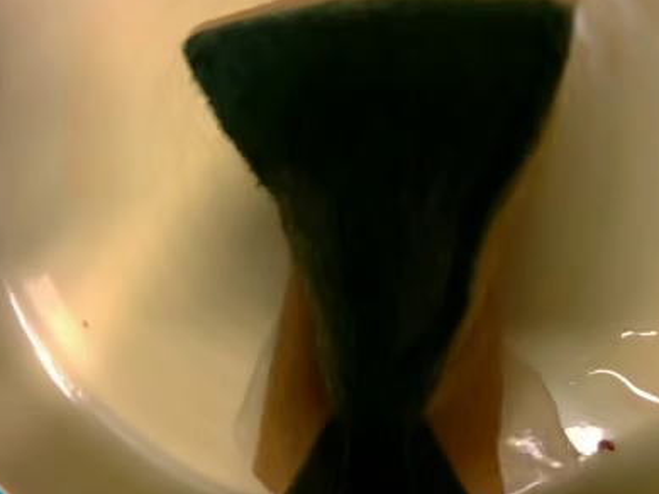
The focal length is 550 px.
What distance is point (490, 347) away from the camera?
0.319 ft

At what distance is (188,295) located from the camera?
11.2 cm

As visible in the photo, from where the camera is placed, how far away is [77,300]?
0.118 meters

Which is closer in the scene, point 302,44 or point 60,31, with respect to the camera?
point 302,44

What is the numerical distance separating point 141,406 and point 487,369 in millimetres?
73

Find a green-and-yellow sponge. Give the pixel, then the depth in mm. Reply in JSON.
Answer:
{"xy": [380, 144], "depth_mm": 82}

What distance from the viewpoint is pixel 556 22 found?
0.079 meters

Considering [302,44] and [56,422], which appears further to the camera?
[56,422]

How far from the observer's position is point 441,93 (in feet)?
0.265

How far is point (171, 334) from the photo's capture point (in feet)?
0.375

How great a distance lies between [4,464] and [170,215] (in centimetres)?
6.9

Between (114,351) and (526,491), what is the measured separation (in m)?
0.087

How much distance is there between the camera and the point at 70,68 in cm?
11.1

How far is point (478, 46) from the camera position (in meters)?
0.080

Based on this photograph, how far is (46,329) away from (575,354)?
106 millimetres

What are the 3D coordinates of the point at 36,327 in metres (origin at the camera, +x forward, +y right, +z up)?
(0.121, -0.061, -0.017)

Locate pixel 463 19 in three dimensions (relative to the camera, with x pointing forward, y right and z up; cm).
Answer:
(7.9, 2.0, 3.4)
